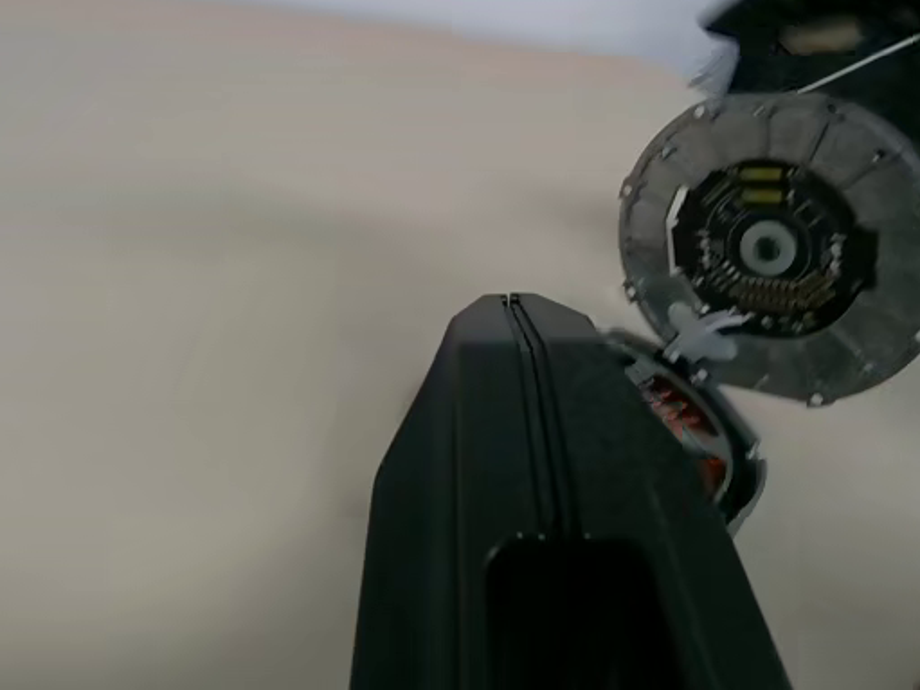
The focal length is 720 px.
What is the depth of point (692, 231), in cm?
18.8
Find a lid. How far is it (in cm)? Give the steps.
Location: (785, 217)
Endpoints: (786, 94), (786, 397)
Apparent size = 397 - 94 = 303 px
Physical size ≈ 7.6 cm
Distance from the camera = focal length · physical size / apparent size = 720 · 7.6 / 303 = 18.1 cm
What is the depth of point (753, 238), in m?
0.18
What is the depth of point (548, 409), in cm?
6.7
